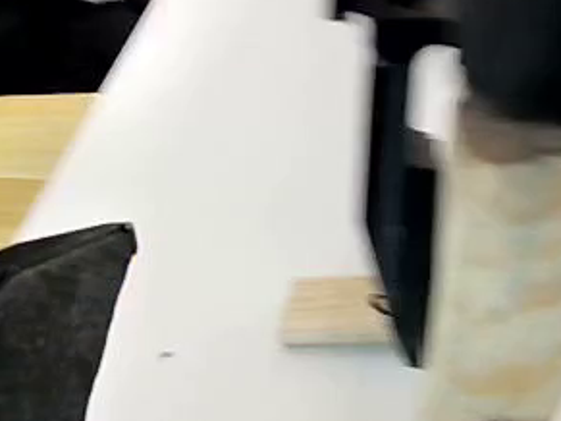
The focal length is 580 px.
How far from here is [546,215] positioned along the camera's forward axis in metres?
0.112

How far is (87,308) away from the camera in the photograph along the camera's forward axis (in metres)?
0.088

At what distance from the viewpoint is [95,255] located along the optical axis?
3.55 inches

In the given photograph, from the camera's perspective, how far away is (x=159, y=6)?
619mm
